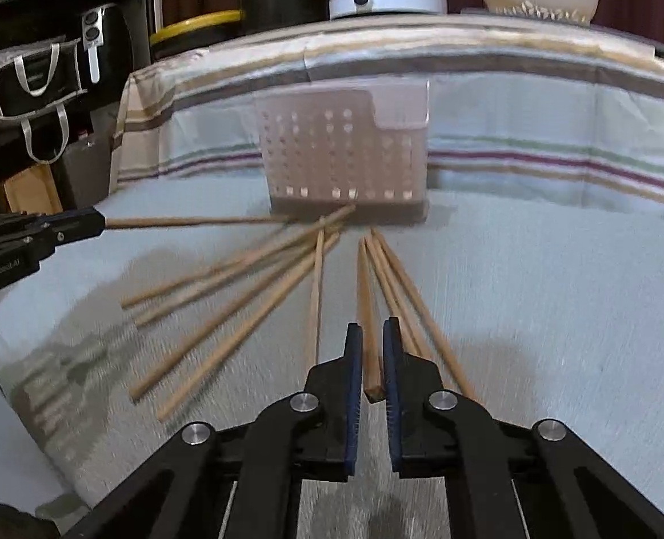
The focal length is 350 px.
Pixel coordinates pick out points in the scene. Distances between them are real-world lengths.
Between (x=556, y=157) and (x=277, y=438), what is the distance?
0.516 m

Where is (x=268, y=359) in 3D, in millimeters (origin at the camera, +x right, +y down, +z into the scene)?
(-42, 60, 224)

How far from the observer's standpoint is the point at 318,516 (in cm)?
13.5

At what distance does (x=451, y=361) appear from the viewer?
0.197 m

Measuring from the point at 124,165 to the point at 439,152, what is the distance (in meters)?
0.778

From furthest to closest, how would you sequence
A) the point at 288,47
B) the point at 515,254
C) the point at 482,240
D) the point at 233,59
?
the point at 233,59 → the point at 288,47 → the point at 482,240 → the point at 515,254

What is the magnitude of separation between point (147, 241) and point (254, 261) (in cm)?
17.4

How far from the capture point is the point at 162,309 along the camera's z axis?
0.277 meters

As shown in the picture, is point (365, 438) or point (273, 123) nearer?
point (365, 438)

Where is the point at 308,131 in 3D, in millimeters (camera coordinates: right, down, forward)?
(-26, -140, 336)

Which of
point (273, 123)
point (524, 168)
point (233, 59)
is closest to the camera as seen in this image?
point (273, 123)

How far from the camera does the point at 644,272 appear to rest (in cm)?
23.2

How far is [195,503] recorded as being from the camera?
1.95 inches

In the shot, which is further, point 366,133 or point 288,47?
point 288,47

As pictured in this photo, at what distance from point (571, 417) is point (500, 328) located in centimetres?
8.3

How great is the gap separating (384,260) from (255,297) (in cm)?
11.6

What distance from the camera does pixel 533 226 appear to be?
12.76 inches

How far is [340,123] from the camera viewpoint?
320 millimetres

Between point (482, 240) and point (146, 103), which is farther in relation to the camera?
point (146, 103)

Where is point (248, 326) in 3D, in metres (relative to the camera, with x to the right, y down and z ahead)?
(-0.060, 0.041, 0.246)

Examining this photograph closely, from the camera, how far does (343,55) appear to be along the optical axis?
0.468 metres

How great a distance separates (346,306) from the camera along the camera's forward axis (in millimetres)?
262

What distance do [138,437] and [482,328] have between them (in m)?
0.236
